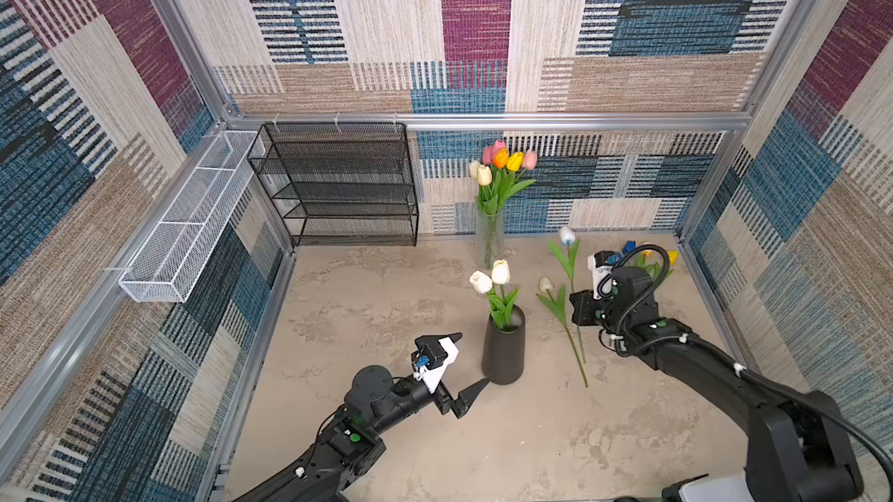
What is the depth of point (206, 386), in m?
0.88
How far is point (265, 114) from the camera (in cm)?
94.8
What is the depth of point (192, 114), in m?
0.86
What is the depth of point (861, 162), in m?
0.71
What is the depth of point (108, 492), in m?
0.64
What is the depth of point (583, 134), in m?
1.05
